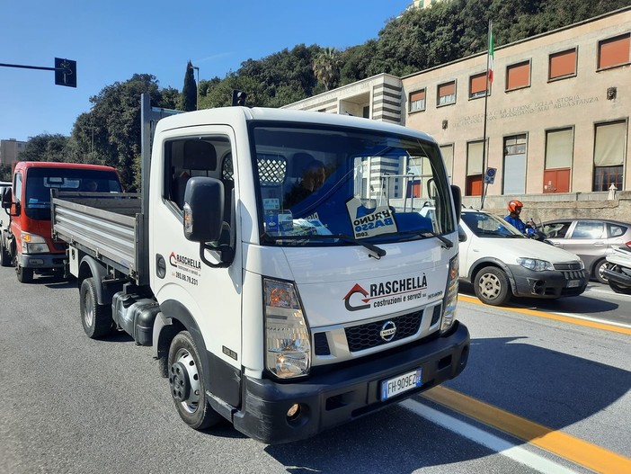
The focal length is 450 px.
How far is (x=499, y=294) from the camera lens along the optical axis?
24.3 ft

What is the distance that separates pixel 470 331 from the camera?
5.84m

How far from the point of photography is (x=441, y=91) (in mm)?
32031

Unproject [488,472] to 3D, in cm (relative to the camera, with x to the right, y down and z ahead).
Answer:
(107, 145, 280)

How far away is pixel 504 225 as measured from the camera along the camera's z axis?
835cm

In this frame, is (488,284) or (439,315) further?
(488,284)

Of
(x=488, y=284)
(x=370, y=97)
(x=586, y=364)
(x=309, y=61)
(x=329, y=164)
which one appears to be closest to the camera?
(x=329, y=164)

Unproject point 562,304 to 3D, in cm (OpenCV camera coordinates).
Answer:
(425, 116, 783)

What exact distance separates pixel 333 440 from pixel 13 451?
216 cm

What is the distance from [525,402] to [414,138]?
2.39 metres

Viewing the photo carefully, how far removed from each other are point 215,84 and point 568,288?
7718 cm

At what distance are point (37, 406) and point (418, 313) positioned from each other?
3.17 m

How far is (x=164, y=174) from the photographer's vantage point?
350 cm

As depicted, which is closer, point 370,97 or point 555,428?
point 555,428

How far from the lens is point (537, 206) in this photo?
22.2 meters

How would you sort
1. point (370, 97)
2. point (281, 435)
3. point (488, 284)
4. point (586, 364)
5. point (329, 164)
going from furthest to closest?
point (370, 97) → point (488, 284) → point (586, 364) → point (329, 164) → point (281, 435)

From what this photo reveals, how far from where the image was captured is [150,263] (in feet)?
12.3

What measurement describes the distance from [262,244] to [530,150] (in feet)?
93.4

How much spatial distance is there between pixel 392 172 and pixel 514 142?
28.1m

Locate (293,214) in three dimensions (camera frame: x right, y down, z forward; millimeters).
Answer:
(-133, -136, 2740)

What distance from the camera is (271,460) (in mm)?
2914

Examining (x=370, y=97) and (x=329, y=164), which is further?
(x=370, y=97)

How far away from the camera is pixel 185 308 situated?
3127 millimetres
